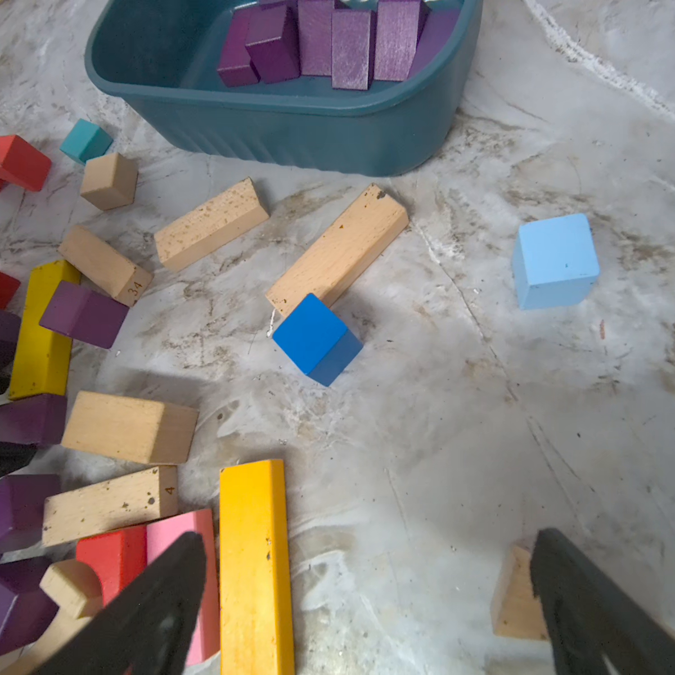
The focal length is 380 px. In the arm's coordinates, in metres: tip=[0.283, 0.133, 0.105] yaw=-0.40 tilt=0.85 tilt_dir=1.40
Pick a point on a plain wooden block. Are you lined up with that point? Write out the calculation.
Plain wooden block: pixel (234, 212)
Where the gripper would land if lowered vertically: (421, 522)
Gap right in the picture ≈ -0.109 m
Gap up in the picture ≈ 0.167 m
Picture right, in the arm's axes = (cos(yaw), sin(yaw)) = (cos(-0.40), sin(-0.40)) = (0.921, -0.389)
Picture up, in the arm's axes = (-sin(yaw), cos(yaw)) = (0.389, 0.921)
Move = gap right × picture right + gap up × picture up = -0.109 × (0.921, -0.389) + 0.167 × (0.389, 0.921) = (-0.035, 0.196) m
Target = tip + move = (0.283, 0.133) + (-0.035, 0.196) = (0.248, 0.329) m
Distance to move = √((-0.035)² + 0.196²) = 0.199 m
Lined up (within 0.02 m)? 0.199 ≥ 0.02, so no
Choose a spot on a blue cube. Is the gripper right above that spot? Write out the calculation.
Blue cube: pixel (313, 336)
Where the gripper would land if lowered vertically: (421, 522)
Gap right in the picture ≈ -0.045 m
Gap up in the picture ≈ 0.079 m
Picture right, in the arm's axes = (cos(yaw), sin(yaw)) = (cos(-0.40), sin(-0.40)) = (0.921, -0.389)
Picture up, in the arm's axes = (-sin(yaw), cos(yaw)) = (0.389, 0.921)
Move = gap right × picture right + gap up × picture up = -0.045 × (0.921, -0.389) + 0.079 × (0.389, 0.921) = (-0.011, 0.090) m
Target = tip + move = (0.283, 0.133) + (-0.011, 0.090) = (0.272, 0.223) m
Distance to move = √((-0.011)² + 0.090²) = 0.091 m
Lined up (within 0.02 m)? 0.091 ≥ 0.02, so no
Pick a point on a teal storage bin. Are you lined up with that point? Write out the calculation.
Teal storage bin: pixel (297, 122)
Where the gripper would land if lowered vertically: (421, 522)
Gap right in the picture ≈ -0.051 m
Gap up in the picture ≈ 0.183 m
Picture right, in the arm's axes = (cos(yaw), sin(yaw)) = (cos(-0.40), sin(-0.40)) = (0.921, -0.389)
Picture up, in the arm's axes = (-sin(yaw), cos(yaw)) = (0.389, 0.921)
Move = gap right × picture right + gap up × picture up = -0.051 × (0.921, -0.389) + 0.183 × (0.389, 0.921) = (0.024, 0.188) m
Target = tip + move = (0.283, 0.133) + (0.024, 0.188) = (0.307, 0.321) m
Distance to move = √(0.024² + 0.188²) = 0.190 m
Lined up (within 0.02 m)? 0.190 ≥ 0.02, so no
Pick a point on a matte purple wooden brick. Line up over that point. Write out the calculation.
Matte purple wooden brick: pixel (5, 512)
Where the gripper would land if lowered vertically: (421, 522)
Gap right in the picture ≈ -0.216 m
Gap up in the picture ≈ 0.001 m
Picture right, in the arm's axes = (cos(yaw), sin(yaw)) = (cos(-0.40), sin(-0.40)) = (0.921, -0.389)
Picture up, in the arm's axes = (-sin(yaw), cos(yaw)) = (0.389, 0.921)
Move = gap right × picture right + gap up × picture up = -0.216 × (0.921, -0.389) + 0.001 × (0.389, 0.921) = (-0.199, 0.085) m
Target = tip + move = (0.283, 0.133) + (-0.199, 0.085) = (0.084, 0.218) m
Distance to move = √((-0.199)² + 0.085²) = 0.216 m
Lined up already (within 0.02 m)? 0.216 ≥ 0.02, so no
